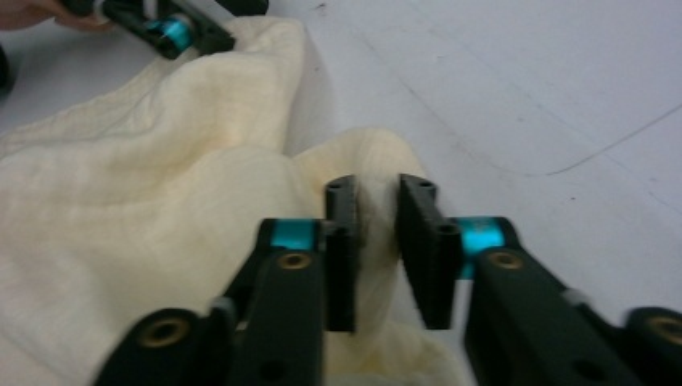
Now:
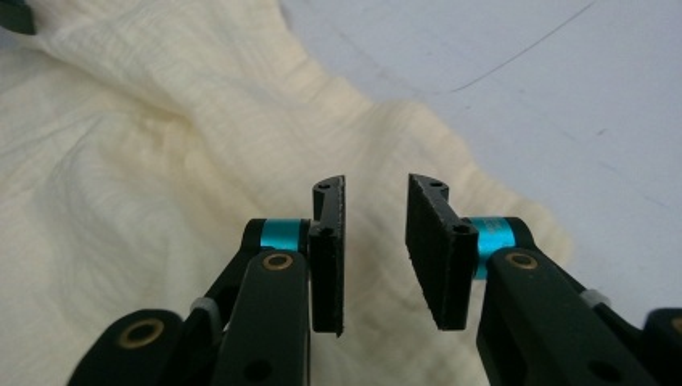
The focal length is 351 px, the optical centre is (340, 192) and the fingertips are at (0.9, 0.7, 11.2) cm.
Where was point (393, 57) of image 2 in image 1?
[473, 122]
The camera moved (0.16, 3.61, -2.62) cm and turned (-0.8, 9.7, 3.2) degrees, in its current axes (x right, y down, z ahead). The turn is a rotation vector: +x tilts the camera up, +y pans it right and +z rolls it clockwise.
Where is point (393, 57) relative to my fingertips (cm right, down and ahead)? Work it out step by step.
Match in image 1: (473, 122)
Lens distortion: small
With the camera's turn undone = (473, 122) rotated by (0.8, -9.7, -3.2) degrees = (405, 115)
Parallax in y = 115 − 57 = 58 px
Pixels from centre = 115 − 192 = -77 px
Depth = (focal length × move down − pixels from centre × move ahead) ÷ parallax = (351 × 3.61 − (-77) × (-2.62)) ÷ 58 = (1267.11 − 201.74) ÷ 58 = 1065.37 ÷ 58 = 18.4 cm
Right of the camera = (x − centre x) × depth ÷ focal length = (393 − 340) × 18.4 ÷ 351 = 2.8 cm
Down from the camera = (y − centre y) × depth ÷ focal length = (57 − 192) × 18.4 ÷ 351 = -7.1 cm
From the fingertips = (right, down, depth) − fingertips = (2.8, -7.1, 18.4) − (0.9, 0.7, 11.2) = (1.9, -7.8, 7.2) cm
Would the fingertips close on that exact spot? no
